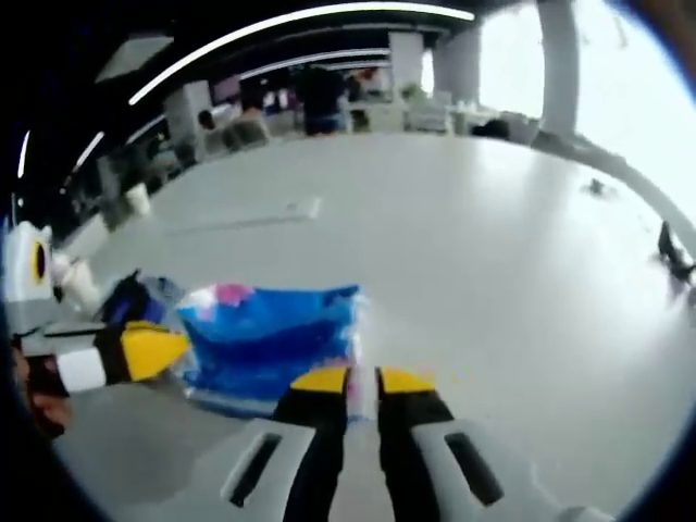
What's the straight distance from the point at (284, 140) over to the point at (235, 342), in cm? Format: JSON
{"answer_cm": 245.7}

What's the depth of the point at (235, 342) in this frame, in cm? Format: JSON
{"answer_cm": 13.1}

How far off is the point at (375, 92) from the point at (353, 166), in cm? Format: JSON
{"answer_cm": 501.3}

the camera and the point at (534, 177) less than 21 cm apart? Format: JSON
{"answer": false}

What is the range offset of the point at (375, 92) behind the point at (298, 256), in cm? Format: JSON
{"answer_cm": 373.6}

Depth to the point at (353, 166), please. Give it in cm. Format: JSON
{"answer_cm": 43.1}

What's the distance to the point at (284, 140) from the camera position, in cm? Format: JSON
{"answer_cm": 207.1}

